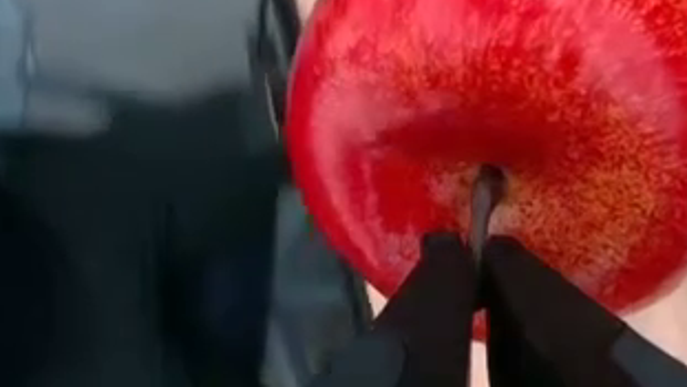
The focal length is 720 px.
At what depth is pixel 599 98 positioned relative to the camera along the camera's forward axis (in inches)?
4.22

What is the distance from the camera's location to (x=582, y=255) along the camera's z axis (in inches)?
4.66

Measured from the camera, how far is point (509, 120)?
0.367 ft

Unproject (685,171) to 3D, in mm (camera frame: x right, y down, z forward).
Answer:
(56, -4, 112)

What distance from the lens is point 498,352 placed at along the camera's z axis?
0.090 m

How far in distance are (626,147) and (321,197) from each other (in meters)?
0.054

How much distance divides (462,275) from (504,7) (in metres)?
0.044

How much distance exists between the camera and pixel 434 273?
0.295ft

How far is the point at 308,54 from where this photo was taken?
12.8cm

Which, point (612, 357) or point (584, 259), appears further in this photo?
point (584, 259)

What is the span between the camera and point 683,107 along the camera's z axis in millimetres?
108

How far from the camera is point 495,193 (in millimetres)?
115

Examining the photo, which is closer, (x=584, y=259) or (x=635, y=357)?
(x=635, y=357)

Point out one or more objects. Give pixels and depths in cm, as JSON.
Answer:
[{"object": "red apple", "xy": [518, 98], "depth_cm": 11.0}]

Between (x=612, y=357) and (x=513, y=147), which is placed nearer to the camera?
(x=612, y=357)

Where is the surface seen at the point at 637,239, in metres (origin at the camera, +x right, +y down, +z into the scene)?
(0.049, 0.008, 0.117)

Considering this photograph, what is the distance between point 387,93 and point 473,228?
0.028 meters
